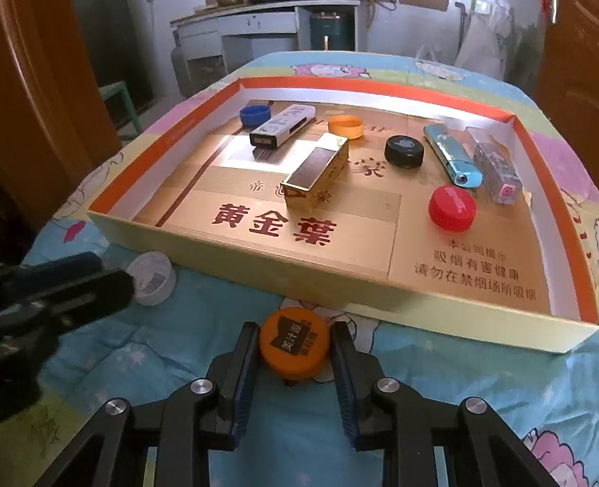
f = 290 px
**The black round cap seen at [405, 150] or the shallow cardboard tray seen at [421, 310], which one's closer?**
The shallow cardboard tray.

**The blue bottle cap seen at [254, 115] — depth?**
0.250 meters.

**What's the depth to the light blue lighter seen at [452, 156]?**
0.187 meters.

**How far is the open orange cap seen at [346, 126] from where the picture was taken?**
0.225 meters.

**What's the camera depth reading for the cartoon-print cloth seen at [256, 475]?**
0.087 meters.

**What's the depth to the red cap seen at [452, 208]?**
0.152 meters.

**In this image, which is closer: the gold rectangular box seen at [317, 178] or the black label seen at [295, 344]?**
The black label.

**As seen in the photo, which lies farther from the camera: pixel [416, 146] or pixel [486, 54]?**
Pixel [486, 54].

